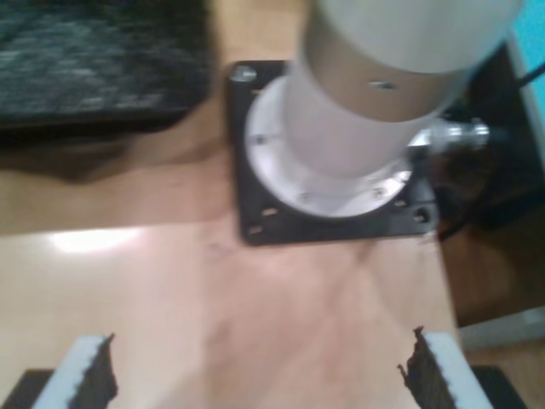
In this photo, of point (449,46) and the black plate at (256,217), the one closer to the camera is point (449,46).
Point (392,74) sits 21.1 cm from the camera.
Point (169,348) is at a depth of 32.6 cm.
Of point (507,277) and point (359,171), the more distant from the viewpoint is point (507,277).
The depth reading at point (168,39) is 29.3 cm.
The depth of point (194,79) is 28.7 cm.
